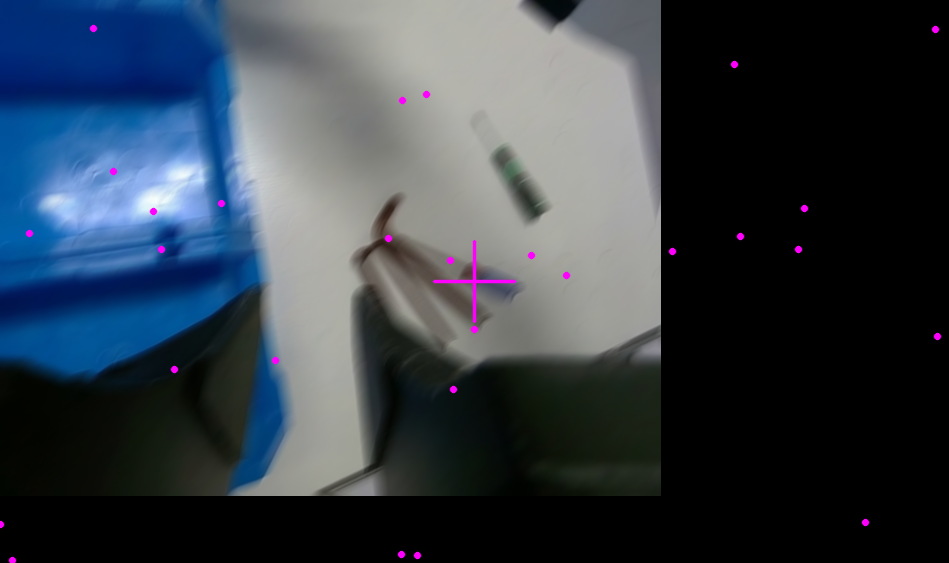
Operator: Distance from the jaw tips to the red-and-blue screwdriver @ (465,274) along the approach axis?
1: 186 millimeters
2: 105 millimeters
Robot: 1: 186 millimeters
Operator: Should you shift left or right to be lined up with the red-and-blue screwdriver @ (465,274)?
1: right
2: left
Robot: 1: right
